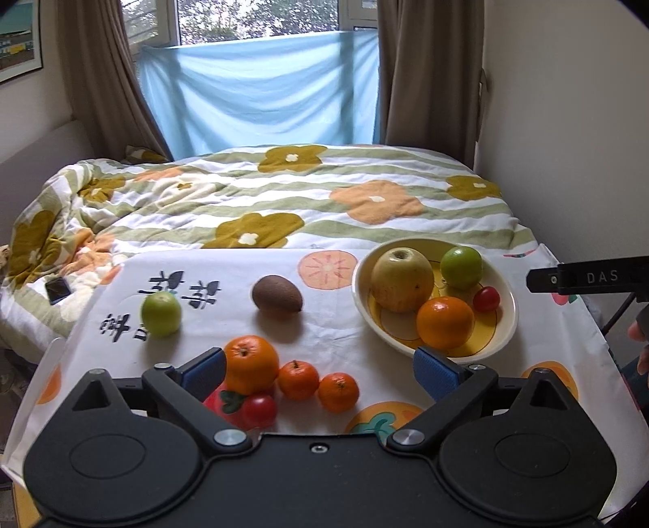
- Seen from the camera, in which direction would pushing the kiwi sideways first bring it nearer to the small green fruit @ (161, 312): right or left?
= left
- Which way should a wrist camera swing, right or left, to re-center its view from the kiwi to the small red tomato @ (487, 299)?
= right
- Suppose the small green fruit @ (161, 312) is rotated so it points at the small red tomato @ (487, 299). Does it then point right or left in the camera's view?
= right
